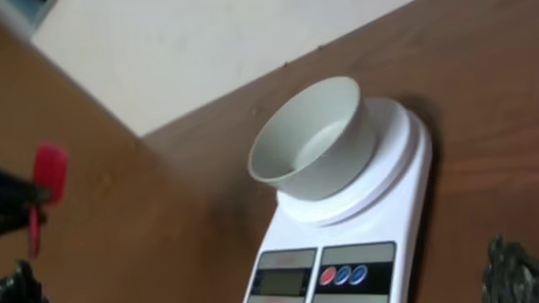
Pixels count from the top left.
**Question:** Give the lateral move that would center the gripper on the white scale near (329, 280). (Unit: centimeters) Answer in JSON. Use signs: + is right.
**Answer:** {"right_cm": 5.7}

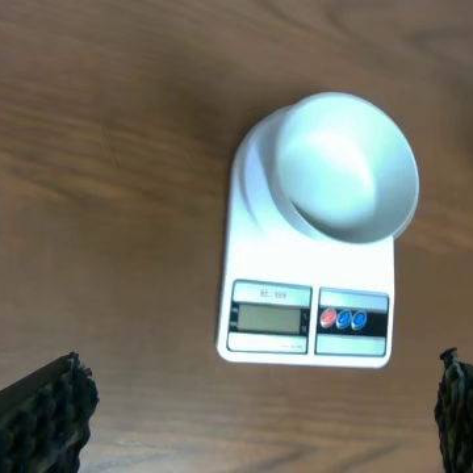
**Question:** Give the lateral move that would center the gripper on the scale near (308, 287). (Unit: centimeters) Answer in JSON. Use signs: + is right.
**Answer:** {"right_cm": 3.0}

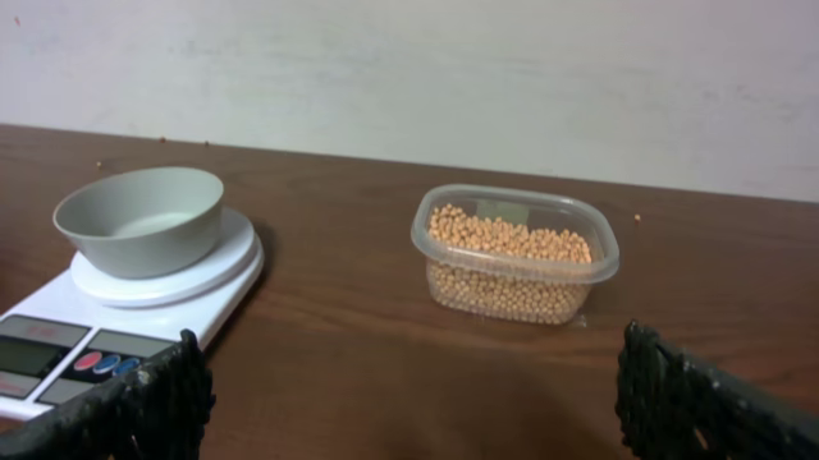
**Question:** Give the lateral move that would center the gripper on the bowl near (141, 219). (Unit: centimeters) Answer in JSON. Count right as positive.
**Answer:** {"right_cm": -24.0}

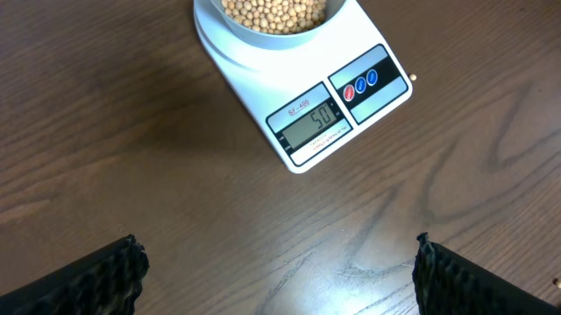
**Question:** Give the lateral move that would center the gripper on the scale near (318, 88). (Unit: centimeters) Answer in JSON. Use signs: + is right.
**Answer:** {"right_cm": 3.4}

